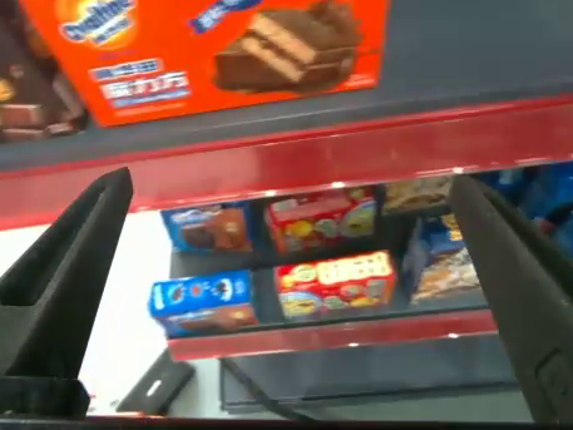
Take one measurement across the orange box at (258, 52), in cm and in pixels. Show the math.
Real span ≈ 17.6 cm
Edges: (53, 52), (381, 52)
Span in pixels = 381 - 53 = 328 px
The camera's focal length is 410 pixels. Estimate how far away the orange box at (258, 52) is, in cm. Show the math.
Depth = focal length · real span / span in pixels = 410 · 17.6 / 328 = 22.0 cm
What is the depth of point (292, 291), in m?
0.539
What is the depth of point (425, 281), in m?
0.515
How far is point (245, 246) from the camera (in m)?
0.643
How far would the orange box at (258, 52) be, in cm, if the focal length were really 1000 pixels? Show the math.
Depth = focal length · real span / span in pixels = 1000 · 17.6 / 328 = 53.7 cm
